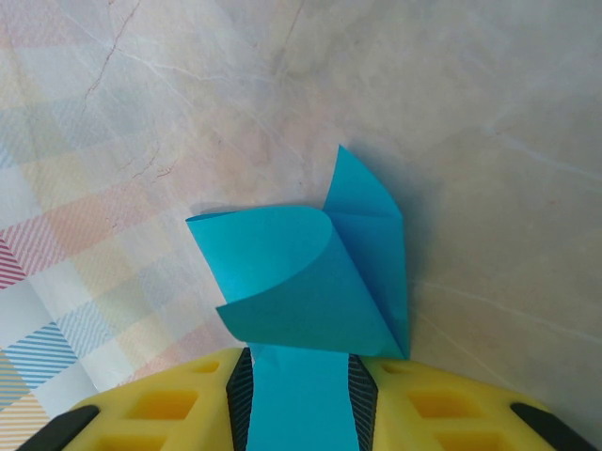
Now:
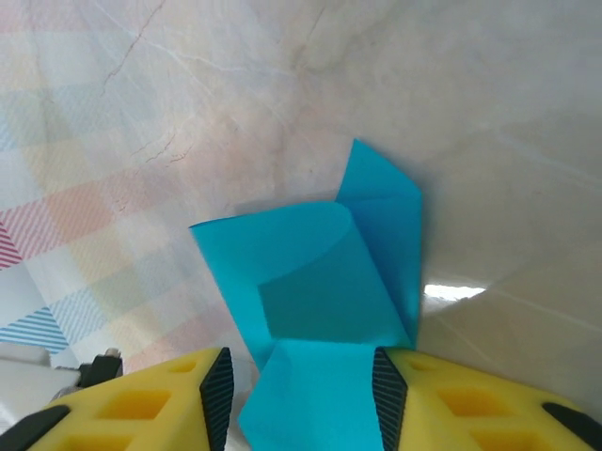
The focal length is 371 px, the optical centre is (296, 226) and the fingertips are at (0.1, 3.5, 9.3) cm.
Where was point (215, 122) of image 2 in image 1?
[198, 134]
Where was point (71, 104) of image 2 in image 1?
[55, 121]
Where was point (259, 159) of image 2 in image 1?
[245, 171]
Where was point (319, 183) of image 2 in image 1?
[308, 195]
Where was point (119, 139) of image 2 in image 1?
[105, 155]
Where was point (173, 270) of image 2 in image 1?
[168, 284]
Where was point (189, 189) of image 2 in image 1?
[177, 204]
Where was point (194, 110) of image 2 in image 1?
[175, 122]
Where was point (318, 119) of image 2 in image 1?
[303, 127]
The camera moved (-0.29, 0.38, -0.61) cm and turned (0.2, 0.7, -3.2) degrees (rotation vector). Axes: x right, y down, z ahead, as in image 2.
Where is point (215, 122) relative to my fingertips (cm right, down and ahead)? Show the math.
In image 1: (198, 134)
Lens distortion: small
Without the rotation = (198, 134) rotated by (-0.2, -0.7, 3.2) degrees = (199, 130)
Shift in x = 199 − 215 = -16 px
Pixels from centre = 199 − 296 = -97 px
Depth = (focal length × move right − pixels from centre × move ahead) / shift = (371 × (-0.29) − (-97) × (-0.61)) / (-16) = (-107.59 − 59.17) / (-16) = -166.76 / (-16) = 10.4 cm
Right of the camera = (x − centre x) × depth / focal length = (215 − 296) × 10.4 / 371 = -2.3 cm
Down from the camera = (y − centre y) × depth / focal length = (122 − 226) × 10.4 / 371 = -2.9 cm
Offset = (right, down, depth) − fingertips = (-2.3, -2.9, 10.4) − (0.1, 3.5, 9.3) = (-2.4, -6.4, 1.1) cm
Between the fingers? no
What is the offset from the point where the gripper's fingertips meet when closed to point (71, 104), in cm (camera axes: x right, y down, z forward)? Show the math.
In image 1: (55, 121)
Lens distortion: small
Without the rotation = (55, 121) rotated by (-0.2, -0.7, 3.2) degrees = (55, 108)
Shift in x = 55 − 71 = -16 px
Pixels from centre = 55 − 296 = -241 px
Depth = (focal length × move right − pixels from centre × move ahead) / shift = (371 × (-0.29) − (-241) × (-0.61)) / (-16) = (-107.59 − 147.01) / (-16) = -254.6 / (-16) = 15.9 cm
Right of the camera ≈ -9.8 cm
Down from the camera ≈ -5.3 cm
Offset = (right, down, depth) − fingertips = (-9.8, -5.3, 15.9) − (0.1, 3.5, 9.3) = (-9.9, -8.8, 6.6) cm
Between the fingers? no
